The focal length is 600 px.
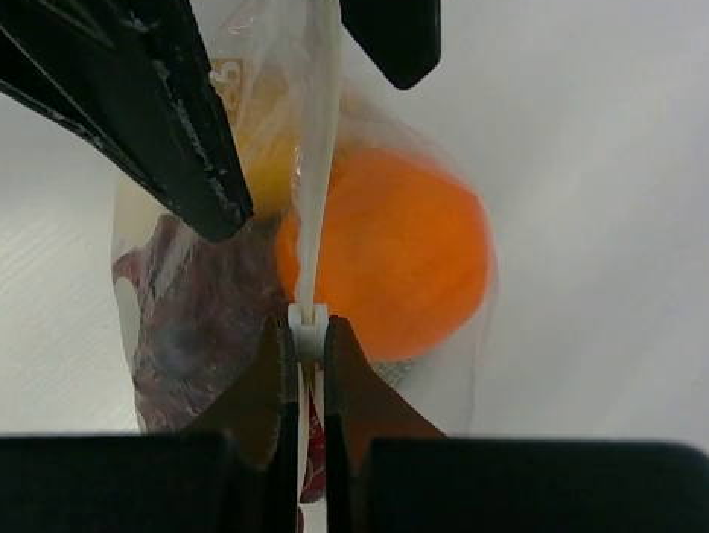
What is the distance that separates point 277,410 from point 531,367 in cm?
34.0

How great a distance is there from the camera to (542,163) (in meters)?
0.413

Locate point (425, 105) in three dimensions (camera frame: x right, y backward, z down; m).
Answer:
(0.047, -0.397, -0.107)

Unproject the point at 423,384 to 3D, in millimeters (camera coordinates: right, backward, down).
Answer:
(43, -382, 74)

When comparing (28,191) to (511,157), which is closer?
(28,191)

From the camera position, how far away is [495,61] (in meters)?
0.411

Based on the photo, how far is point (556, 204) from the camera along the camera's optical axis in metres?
0.413

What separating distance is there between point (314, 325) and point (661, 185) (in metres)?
0.381

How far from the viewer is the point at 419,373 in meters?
0.381

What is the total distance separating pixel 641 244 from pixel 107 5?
16.56 inches

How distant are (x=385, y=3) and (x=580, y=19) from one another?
0.352m

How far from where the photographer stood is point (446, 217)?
0.630 feet

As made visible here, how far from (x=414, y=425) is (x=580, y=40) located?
16.41 inches

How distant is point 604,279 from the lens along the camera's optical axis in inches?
16.40

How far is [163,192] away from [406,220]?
0.325 ft

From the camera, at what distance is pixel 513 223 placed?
40.5cm

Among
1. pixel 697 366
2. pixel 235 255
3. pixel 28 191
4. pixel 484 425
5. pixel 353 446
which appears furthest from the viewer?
pixel 697 366

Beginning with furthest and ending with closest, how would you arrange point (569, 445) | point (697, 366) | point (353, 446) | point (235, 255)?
point (697, 366)
point (235, 255)
point (353, 446)
point (569, 445)

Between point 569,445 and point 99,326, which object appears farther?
point 99,326

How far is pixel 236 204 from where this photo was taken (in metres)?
0.099

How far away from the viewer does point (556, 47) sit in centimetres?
42.2

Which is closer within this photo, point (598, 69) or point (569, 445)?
point (569, 445)

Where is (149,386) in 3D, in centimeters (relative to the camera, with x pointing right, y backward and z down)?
(-6.7, -19.1, 3.9)
